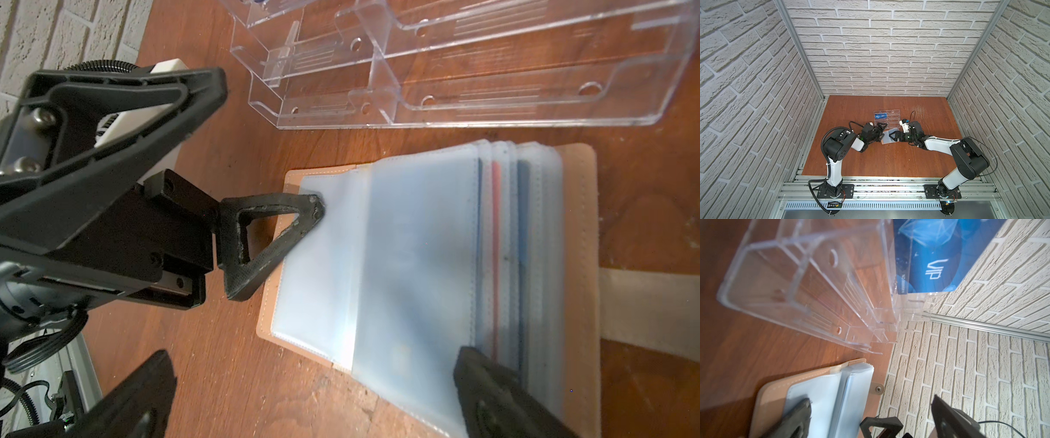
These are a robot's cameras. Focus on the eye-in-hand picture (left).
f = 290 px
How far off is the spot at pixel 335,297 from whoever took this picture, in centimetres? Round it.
15
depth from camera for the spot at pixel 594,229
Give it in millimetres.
112
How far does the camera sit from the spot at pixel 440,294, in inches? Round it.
4
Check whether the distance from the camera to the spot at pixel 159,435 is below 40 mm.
no
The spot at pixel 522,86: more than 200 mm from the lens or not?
no
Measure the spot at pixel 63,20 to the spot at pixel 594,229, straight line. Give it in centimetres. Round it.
72
